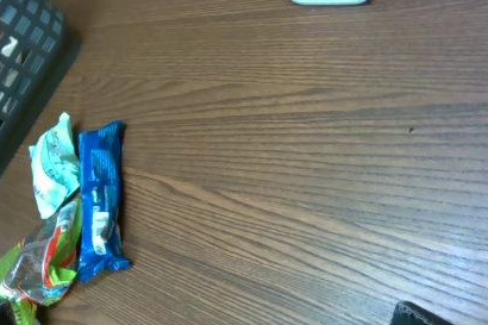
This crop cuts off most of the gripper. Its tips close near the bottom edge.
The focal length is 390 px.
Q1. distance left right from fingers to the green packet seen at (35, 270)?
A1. 18.1 cm left

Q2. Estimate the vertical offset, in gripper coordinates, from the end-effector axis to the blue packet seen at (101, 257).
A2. 17.3 cm down

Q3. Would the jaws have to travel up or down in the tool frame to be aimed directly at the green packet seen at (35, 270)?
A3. down

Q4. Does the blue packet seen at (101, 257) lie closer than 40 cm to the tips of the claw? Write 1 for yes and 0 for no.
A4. 1

